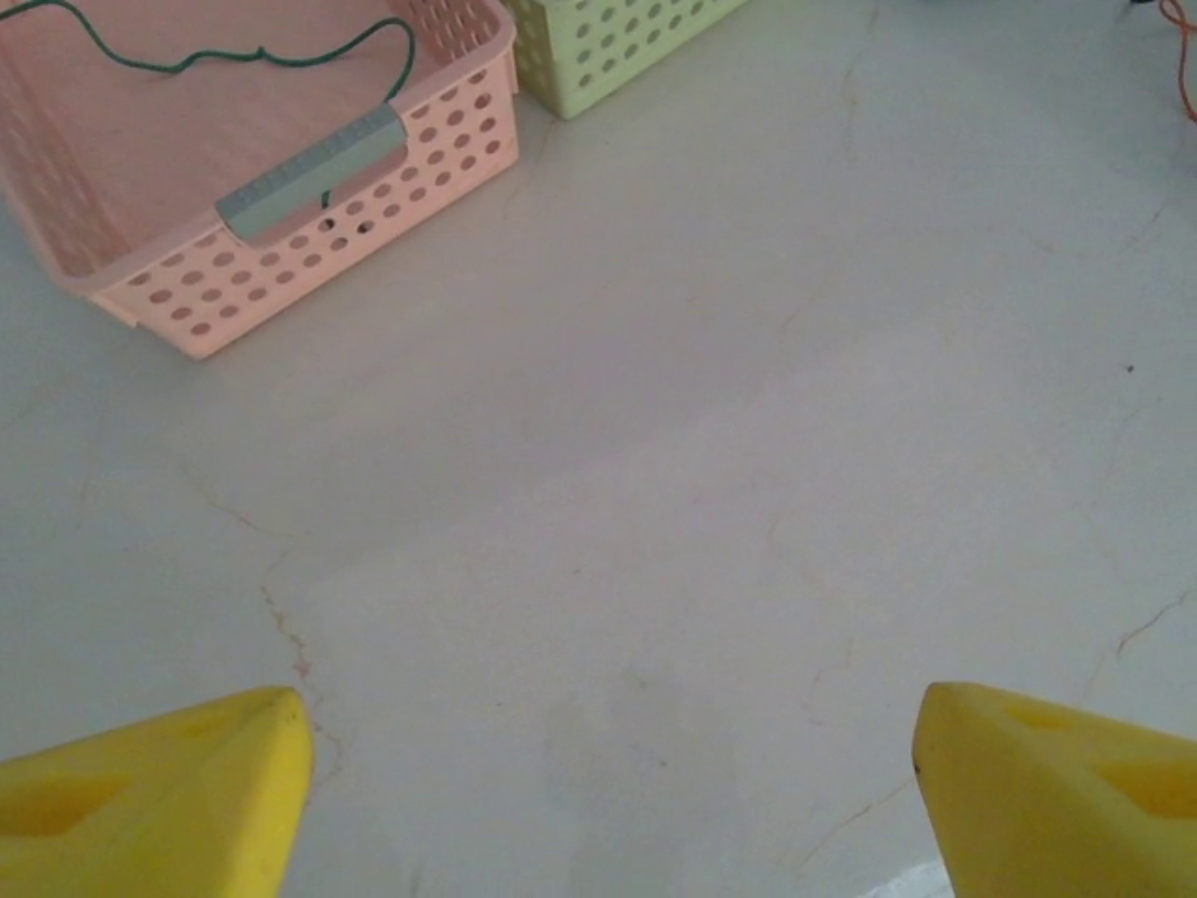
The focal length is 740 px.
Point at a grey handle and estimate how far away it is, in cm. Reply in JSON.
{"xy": [255, 206], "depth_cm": 28.0}
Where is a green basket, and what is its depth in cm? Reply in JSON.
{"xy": [580, 47], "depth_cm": 34.3}
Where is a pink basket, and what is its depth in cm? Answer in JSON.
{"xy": [122, 159], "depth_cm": 38.9}
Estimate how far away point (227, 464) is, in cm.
33.7
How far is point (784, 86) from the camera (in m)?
0.387
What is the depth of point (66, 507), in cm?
33.4
